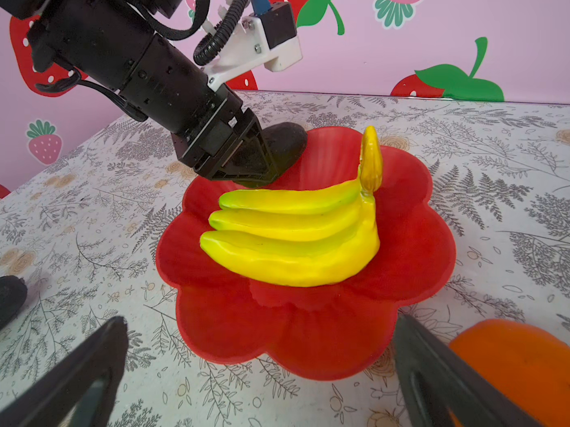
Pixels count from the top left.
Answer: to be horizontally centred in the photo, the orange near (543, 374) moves left.
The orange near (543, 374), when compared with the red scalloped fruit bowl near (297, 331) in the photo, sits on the right.
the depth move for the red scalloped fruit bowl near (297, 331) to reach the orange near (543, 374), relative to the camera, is closer
